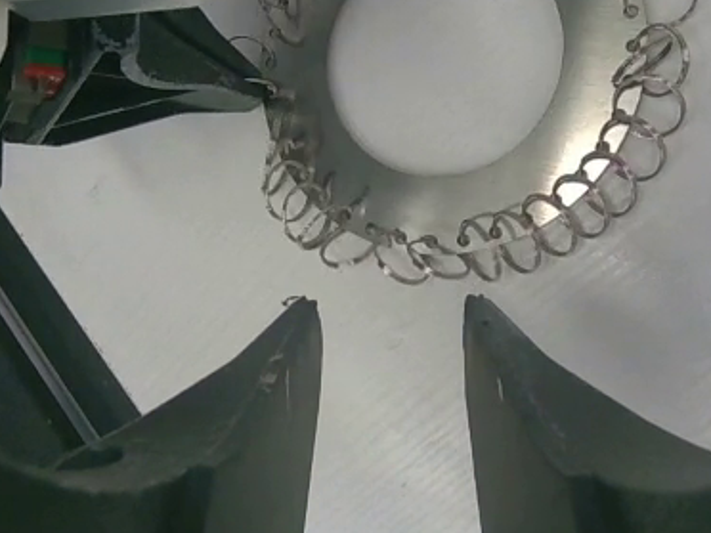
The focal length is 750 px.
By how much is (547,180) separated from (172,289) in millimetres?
151

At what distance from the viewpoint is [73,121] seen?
0.242 metres

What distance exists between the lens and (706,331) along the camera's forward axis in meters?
0.227

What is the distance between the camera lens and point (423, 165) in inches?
10.28

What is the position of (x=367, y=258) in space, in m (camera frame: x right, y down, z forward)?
(0.005, -0.003, 0.269)

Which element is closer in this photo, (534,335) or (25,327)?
(534,335)

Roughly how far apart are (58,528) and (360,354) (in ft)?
0.741

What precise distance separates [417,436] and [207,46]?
14.9cm

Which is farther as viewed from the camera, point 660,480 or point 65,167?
point 65,167

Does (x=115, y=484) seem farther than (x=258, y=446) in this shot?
No

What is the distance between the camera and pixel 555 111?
0.801 ft

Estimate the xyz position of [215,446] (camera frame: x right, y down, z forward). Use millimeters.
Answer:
(-15, 19, 80)

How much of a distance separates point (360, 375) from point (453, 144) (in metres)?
0.089

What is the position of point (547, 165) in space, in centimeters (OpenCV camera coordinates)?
(6.4, -3.4, 24.5)

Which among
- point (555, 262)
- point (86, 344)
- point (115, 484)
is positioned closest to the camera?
point (115, 484)

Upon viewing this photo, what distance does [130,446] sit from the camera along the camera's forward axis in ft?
0.265

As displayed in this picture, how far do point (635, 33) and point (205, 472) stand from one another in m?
0.217

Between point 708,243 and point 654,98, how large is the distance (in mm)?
49

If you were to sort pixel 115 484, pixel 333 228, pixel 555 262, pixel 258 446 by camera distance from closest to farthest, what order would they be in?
pixel 115 484
pixel 258 446
pixel 555 262
pixel 333 228

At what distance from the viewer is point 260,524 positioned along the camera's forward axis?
0.292 ft

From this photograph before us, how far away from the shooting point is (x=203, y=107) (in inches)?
10.77

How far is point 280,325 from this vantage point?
0.129 m

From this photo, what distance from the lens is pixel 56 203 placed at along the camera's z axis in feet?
1.057
